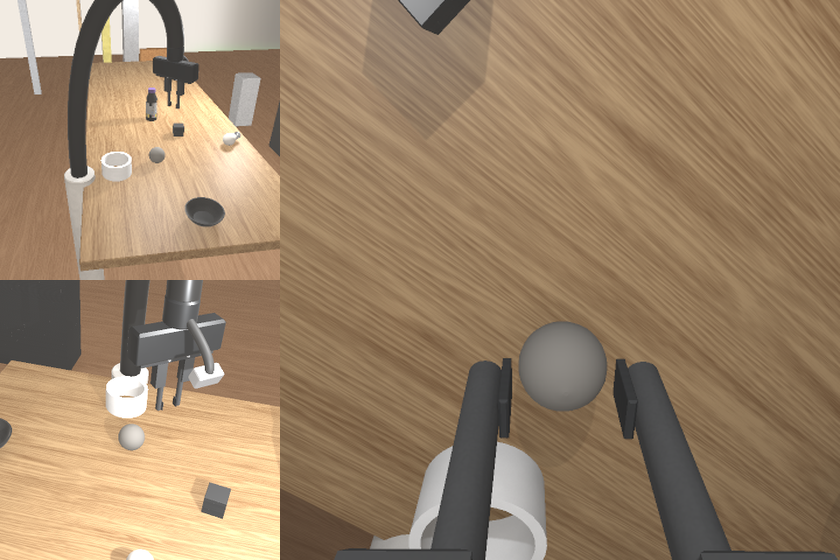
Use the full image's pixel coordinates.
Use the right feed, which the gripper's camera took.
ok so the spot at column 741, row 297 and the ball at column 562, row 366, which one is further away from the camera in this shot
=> It's the spot at column 741, row 297.
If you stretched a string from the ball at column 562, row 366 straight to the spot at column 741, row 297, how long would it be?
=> Looks like 4.9 in.
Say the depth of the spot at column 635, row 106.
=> 9.4 in or so.
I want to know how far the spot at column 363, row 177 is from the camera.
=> That's 9.6 in.
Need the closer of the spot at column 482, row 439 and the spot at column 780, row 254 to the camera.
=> Pretty sure it's the spot at column 482, row 439.
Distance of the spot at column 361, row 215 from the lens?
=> Somewhere near 9.9 in.
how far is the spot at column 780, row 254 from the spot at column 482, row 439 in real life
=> Approximately 9.7 in.
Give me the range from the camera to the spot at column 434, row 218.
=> I'd say 10.0 in.
